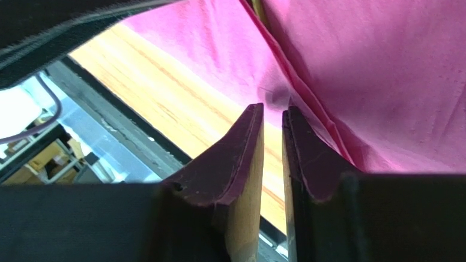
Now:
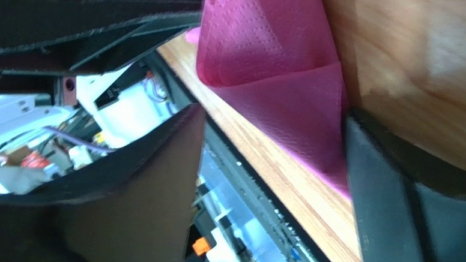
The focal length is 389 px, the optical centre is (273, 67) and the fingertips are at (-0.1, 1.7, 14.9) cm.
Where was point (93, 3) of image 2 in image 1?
out of view
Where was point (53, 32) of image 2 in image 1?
out of view
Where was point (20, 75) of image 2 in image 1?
out of view
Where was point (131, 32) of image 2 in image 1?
[46, 41]
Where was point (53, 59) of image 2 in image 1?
out of view
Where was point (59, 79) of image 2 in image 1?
out of view
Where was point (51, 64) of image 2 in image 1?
out of view
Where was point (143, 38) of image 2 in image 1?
[63, 39]
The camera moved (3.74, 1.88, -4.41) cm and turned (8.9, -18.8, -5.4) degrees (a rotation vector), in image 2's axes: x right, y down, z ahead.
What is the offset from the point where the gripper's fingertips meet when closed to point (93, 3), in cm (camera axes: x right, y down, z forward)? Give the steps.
Same point in image 1: out of view, so can't triangulate
Depth by eye ≈ 14.0 cm
Right of the camera = (x − centre x) × depth ÷ focal length = (93 − 273) × 14.0 ÷ 389 = -6.5 cm
Down from the camera = (y − centre y) × depth ÷ focal length = (3 − 67) × 14.0 ÷ 389 = -2.3 cm
Offset = (right, down, depth) − fingertips = (-6.5, -2.3, 14.0) − (-0.1, 1.7, 14.9) = (-6.4, -4.0, -0.9) cm
Between the fingers? no
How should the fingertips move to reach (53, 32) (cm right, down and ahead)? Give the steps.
Same point in image 1: out of view, so can't triangulate
Depth by eye ≈ 13.2 cm
Right of the camera = (x − centre x) × depth ÷ focal length = (53 − 273) × 13.2 ÷ 389 = -7.5 cm
Down from the camera = (y − centre y) × depth ÷ focal length = (32 − 67) × 13.2 ÷ 389 = -1.2 cm
Offset = (right, down, depth) − fingertips = (-7.5, -1.2, 13.2) − (-0.1, 1.7, 14.9) = (-7.4, -2.9, -1.7) cm
Between the fingers? no
